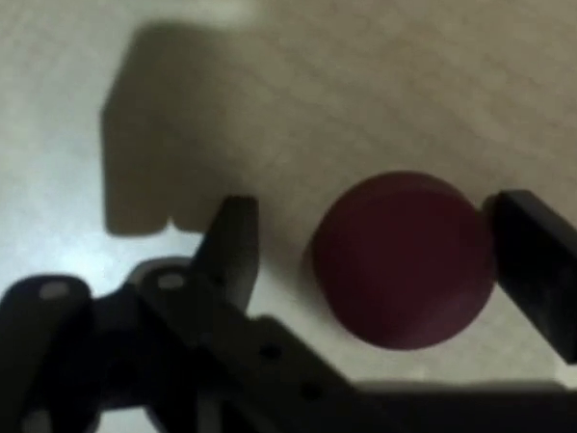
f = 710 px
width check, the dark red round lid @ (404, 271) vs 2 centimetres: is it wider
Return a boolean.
True
